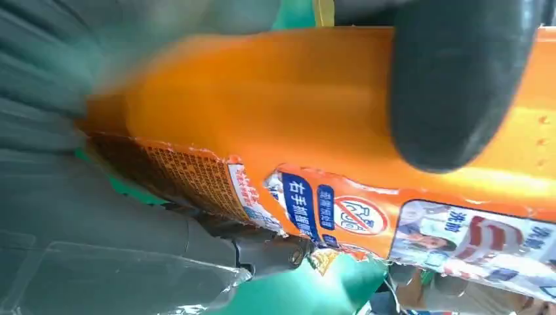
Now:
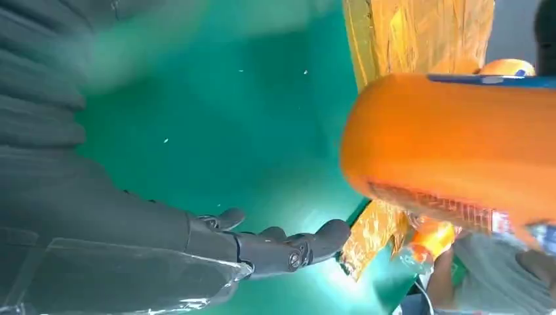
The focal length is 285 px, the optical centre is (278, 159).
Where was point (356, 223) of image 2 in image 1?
hidden
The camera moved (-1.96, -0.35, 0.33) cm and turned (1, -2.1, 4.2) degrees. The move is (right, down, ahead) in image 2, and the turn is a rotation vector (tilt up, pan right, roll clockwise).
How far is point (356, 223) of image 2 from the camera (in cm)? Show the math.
Same point in image 1: hidden, so can't triangulate
Depth: about 37.7 cm
